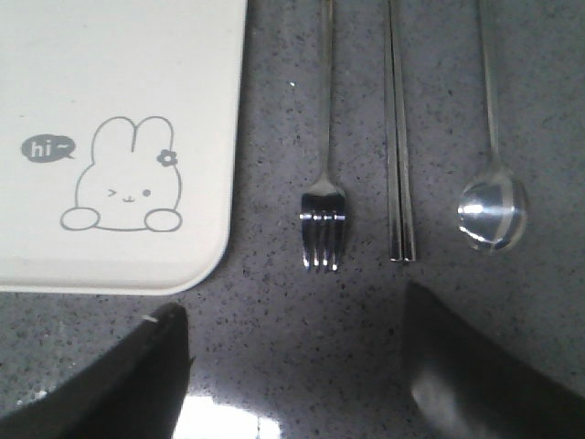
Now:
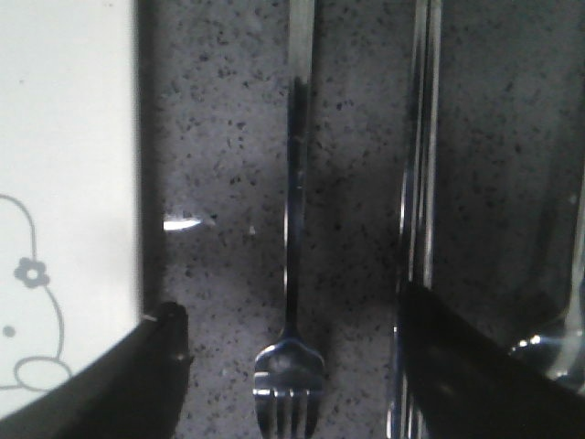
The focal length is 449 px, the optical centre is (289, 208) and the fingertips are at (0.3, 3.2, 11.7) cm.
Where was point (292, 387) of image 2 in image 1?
[325, 211]
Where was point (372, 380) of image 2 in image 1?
[377, 227]
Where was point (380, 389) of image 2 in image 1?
[383, 233]
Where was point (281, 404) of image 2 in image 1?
[318, 225]
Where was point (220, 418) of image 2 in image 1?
[275, 255]
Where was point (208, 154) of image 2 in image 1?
[275, 97]
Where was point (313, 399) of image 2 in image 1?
[339, 222]
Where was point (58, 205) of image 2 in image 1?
[189, 121]
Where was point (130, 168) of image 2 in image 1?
[234, 92]
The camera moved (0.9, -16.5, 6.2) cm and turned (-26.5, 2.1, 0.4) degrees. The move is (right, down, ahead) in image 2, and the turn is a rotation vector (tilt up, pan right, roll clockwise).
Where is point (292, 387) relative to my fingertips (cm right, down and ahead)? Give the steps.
Match in image 1: (325, 211)
Lens distortion: small
Corrected for the turn = (325, 211) rotated by (26.5, -2.1, -0.4) degrees = (311, -12)
Parallax in y = -12 - 387 = -399 px
Pixels from centre = -12 - 208 = -220 px
Depth = (focal length × move down - pixels from centre × move ahead) / parallax = (449 × (-16.5) - (-220) × 6.2) / (-399) = (-7408.5 - (-1364)) / (-399) = -6044.5 / (-399) = 15.1 cm
Right of the camera = (x - centre x) × depth / focal length = (292 - 289) × 15.1 / 449 = 0.1 cm
Down from the camera = (y - centre y) × depth / focal length = (387 - 208) × 15.1 / 449 = 6.0 cm
Offset = (right, down, depth) - fingertips = (0.1, 6.0, 15.1) - (0.3, 3.2, 11.7) = (-0.2, 2.8, 3.4) cm
Between the fingers? no
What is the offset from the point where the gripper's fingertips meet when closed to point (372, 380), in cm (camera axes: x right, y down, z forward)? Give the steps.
Match in image 1: (377, 227)
Lens distortion: small
Corrected for the turn = (377, 227) rotated by (26.5, -2.1, -0.4) degrees = (367, 7)
Parallax in y = 7 - 380 = -373 px
Pixels from centre = 7 - 208 = -201 px
Depth = (focal length × move down - pixels from centre × move ahead) / parallax = (449 × (-16.5) - (-201) × 6.2) / (-373) = (-7408.5 - (-1246.2)) / (-373) = -6162.3 / (-373) = 16.5 cm
Right of the camera = (x - centre x) × depth / focal length = (372 - 289) × 16.5 / 449 = 3.1 cm
Down from the camera = (y - centre y) × depth / focal length = (380 - 208) × 16.5 / 449 = 6.3 cm
Offset = (right, down, depth) - fingertips = (3.1, 6.3, 16.5) - (0.3, 3.2, 11.7) = (2.8, 3.1, 4.8) cm
Between the fingers? no
